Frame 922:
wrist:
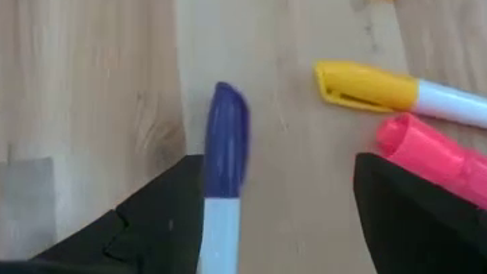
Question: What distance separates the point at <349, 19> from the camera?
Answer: 16.7 centimetres.

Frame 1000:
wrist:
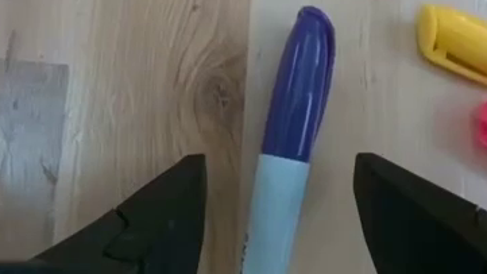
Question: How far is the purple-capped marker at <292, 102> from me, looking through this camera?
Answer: 10.4 centimetres.

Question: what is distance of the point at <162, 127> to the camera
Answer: 10.8 centimetres.

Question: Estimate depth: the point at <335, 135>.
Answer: 11.7 centimetres.

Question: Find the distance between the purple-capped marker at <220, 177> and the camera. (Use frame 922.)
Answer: 14.0 centimetres.

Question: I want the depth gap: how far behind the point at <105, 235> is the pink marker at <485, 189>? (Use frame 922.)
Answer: 8.3 centimetres.

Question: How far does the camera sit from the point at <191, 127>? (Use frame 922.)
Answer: 15.2 centimetres.

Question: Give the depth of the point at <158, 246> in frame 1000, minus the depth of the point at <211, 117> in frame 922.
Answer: -7.9 centimetres.

